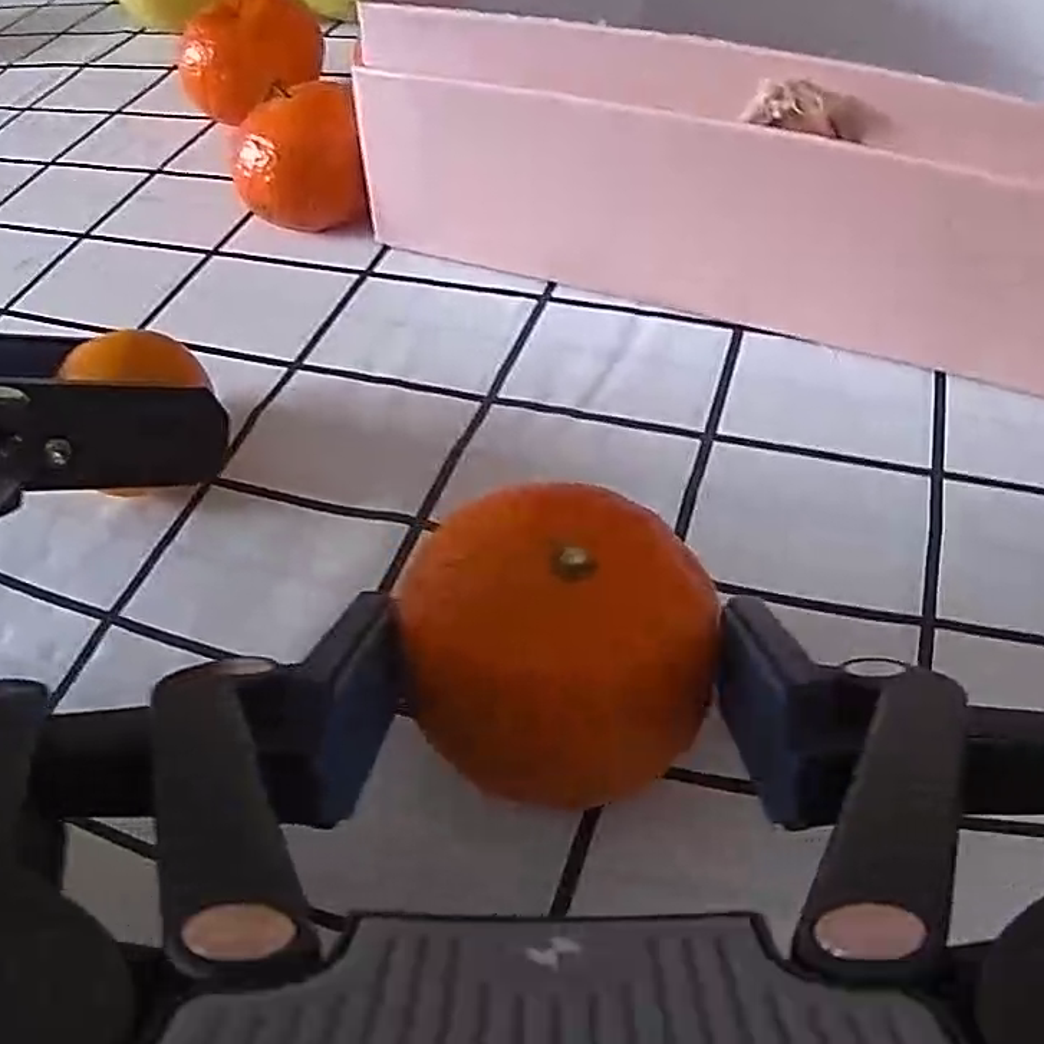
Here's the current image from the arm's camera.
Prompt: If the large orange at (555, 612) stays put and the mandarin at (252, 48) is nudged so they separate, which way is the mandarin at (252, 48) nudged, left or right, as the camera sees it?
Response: Left

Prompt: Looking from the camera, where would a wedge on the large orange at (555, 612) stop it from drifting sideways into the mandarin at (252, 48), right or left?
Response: Left

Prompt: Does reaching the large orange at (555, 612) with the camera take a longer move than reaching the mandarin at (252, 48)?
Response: No

